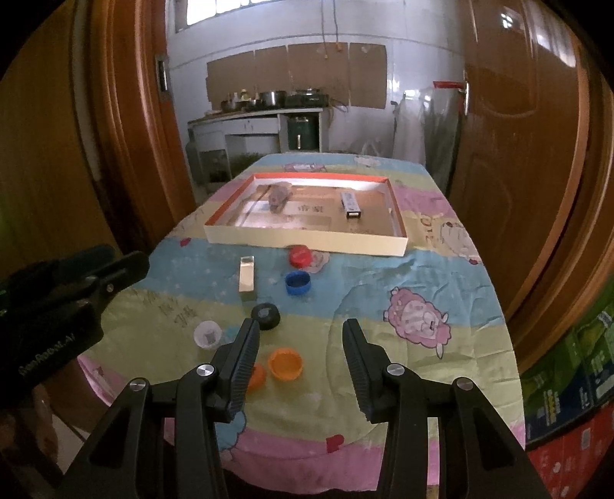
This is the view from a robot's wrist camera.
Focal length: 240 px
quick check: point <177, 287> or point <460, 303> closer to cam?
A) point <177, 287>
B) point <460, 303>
B
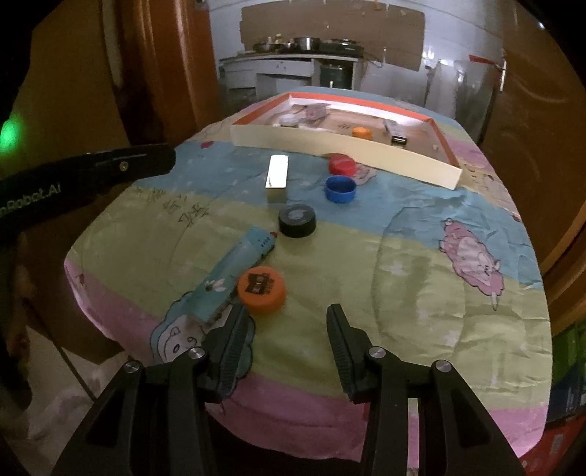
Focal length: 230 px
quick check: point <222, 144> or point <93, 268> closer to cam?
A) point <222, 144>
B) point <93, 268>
B
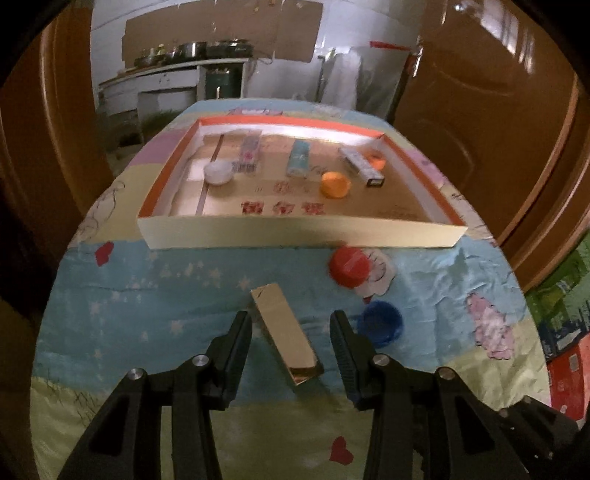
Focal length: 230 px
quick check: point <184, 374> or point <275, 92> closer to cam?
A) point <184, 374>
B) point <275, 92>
A
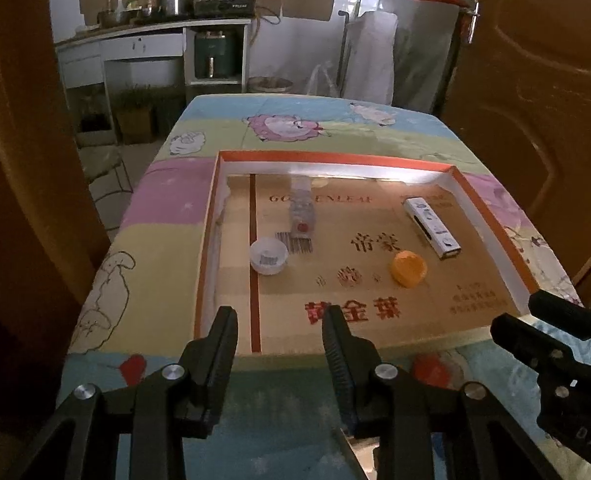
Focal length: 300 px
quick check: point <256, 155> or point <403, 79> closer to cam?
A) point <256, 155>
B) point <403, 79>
A
